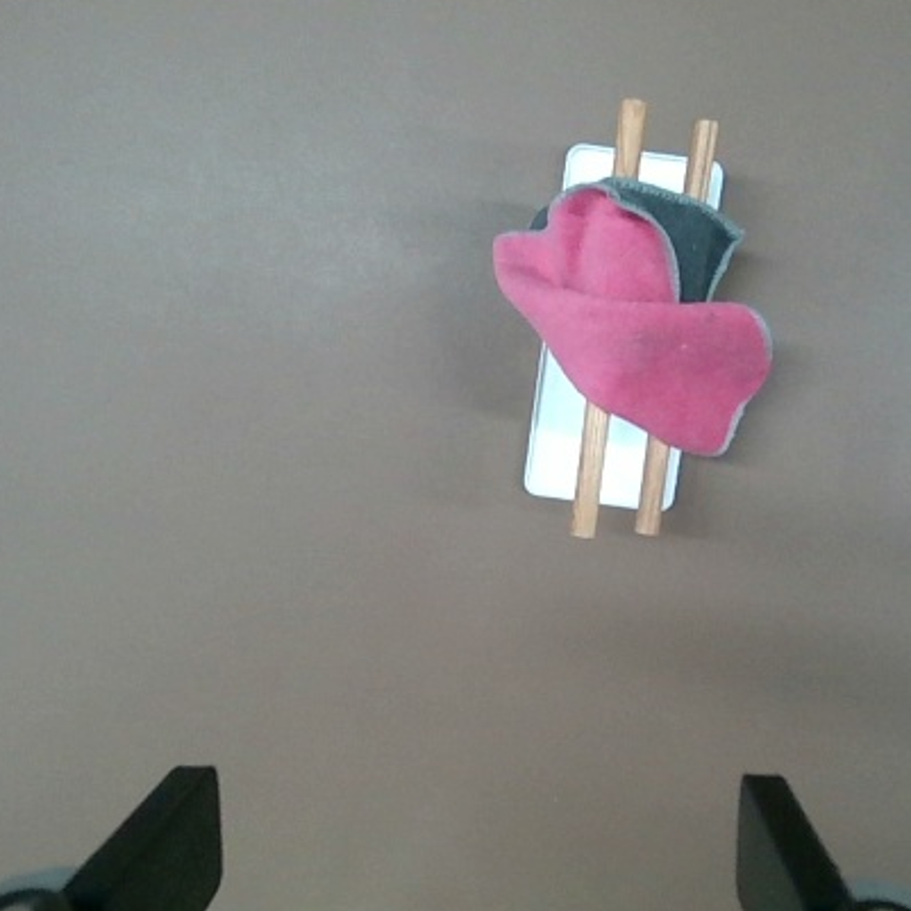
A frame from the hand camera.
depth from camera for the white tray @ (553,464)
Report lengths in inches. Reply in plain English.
In this image, the depth of the white tray @ (553,464) is roughly 24.3 inches.
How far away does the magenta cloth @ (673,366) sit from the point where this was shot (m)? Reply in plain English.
The magenta cloth @ (673,366) sits 0.496 meters from the camera.
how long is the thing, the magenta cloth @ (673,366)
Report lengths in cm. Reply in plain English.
The longest side of the magenta cloth @ (673,366) is approximately 16.6 centimeters.
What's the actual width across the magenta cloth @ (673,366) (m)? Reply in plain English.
A gripper closing on the magenta cloth @ (673,366) needs an opening of about 0.083 meters.
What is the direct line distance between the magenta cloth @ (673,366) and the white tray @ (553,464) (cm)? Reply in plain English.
The estimated distance from the white tray @ (553,464) to the magenta cloth @ (673,366) is 14.8 centimeters.
